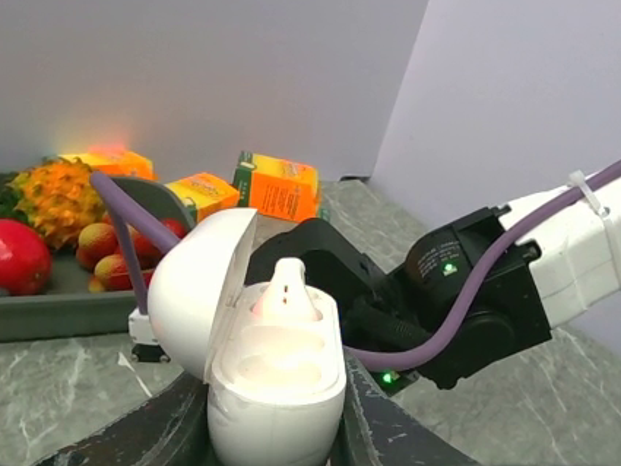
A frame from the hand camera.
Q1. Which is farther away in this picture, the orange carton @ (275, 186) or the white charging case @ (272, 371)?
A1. The orange carton

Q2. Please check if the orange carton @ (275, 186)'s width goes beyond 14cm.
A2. No

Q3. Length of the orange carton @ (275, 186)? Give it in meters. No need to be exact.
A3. 0.13m

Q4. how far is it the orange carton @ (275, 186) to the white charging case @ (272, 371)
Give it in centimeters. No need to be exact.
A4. 77cm

